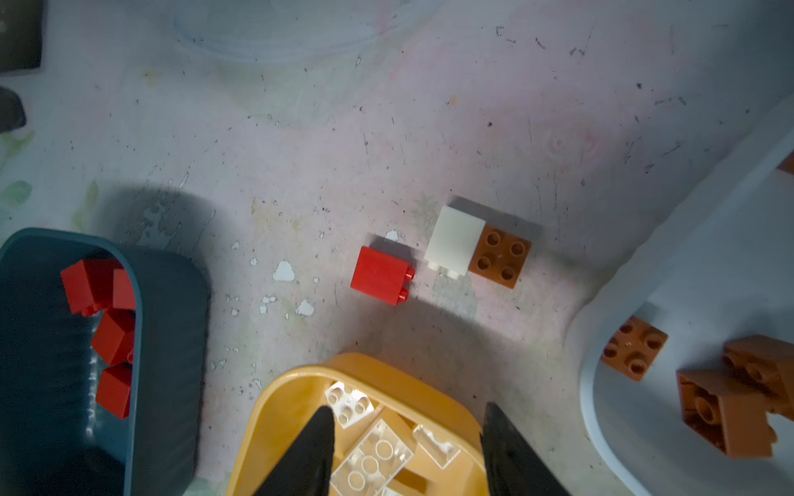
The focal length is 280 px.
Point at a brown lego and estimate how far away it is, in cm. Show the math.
Pixel: (503, 250)
Edges: (476, 247), (522, 266)
Span in the image = sqrt((522 - 476)**2 + (266 - 247)**2) = 50 px
Real span ~ 3.2 cm
Depth = focal length * real span / span in the image = 280 * 3.2 / 50 = 17.9 cm
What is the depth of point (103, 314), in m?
0.29
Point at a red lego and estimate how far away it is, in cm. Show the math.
Pixel: (381, 273)
Edges: (356, 267), (403, 284)
Span in the image = sqrt((403 - 356)**2 + (284 - 267)**2) = 50 px
Real span ~ 3.8 cm
Depth = focal length * real span / span in the image = 280 * 3.8 / 50 = 21.3 cm
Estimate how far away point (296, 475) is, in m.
0.07
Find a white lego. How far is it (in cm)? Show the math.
Pixel: (459, 228)
Edges: (443, 267), (464, 213)
Span in the image = sqrt((464 - 443)**2 + (267 - 213)**2) = 58 px
Real span ~ 3.8 cm
Depth = focal length * real span / span in the image = 280 * 3.8 / 58 = 18.3 cm
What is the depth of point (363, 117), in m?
0.23
